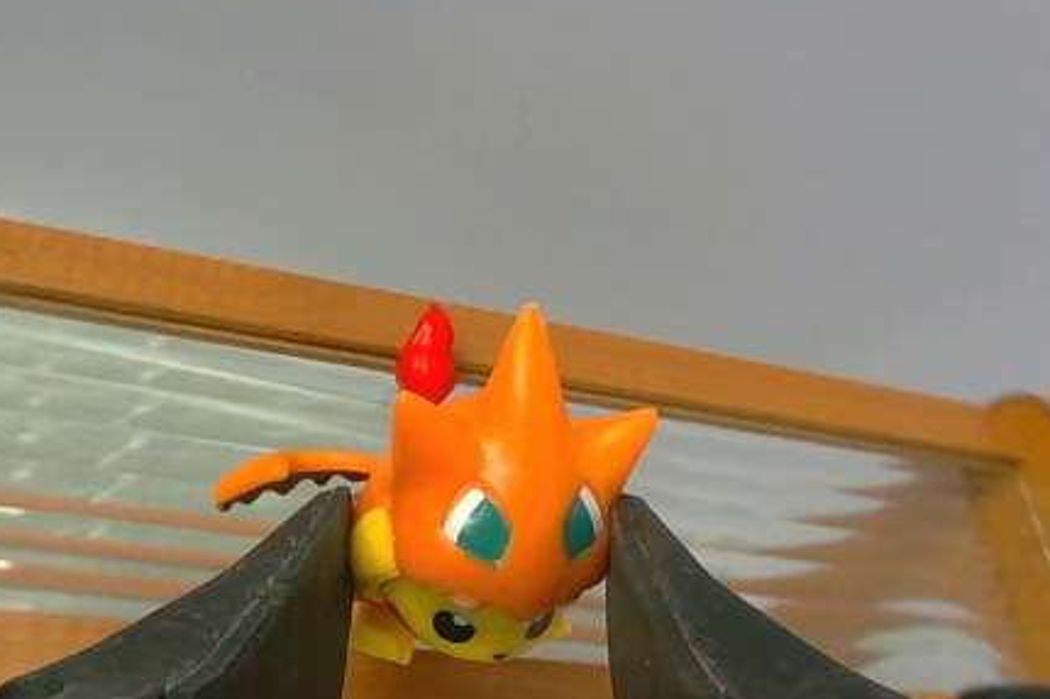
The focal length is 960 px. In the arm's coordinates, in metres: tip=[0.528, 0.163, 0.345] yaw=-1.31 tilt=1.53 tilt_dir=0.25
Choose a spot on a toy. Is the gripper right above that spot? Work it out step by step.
Toy: at (484, 502)
Spot straight below the gripper: (478, 517)
Offset right in the image: about -0.007 m
Offset up in the image: about -0.013 m
Image right, in the arm's axes = (cos(yaw), sin(yaw)) = (cos(-1.31), sin(-1.31)) = (0.258, -0.966)
Image up, in the arm's axes = (-sin(yaw), cos(yaw)) = (0.966, 0.258)
Move = offset right * image right + offset up * image up = -0.007 * (0.258, -0.966) + (-0.013) * (0.966, 0.258) = (-0.014, 0.003) m
Target = tip + move = (0.528, 0.163) + (-0.014, 0.003) = (0.514, 0.166) m
Length of the move = sqrt((-0.014)^2 + 0.003^2) = 0.014 m
Lined up (within 0.02 m)? 0.014 < 0.02, so yes
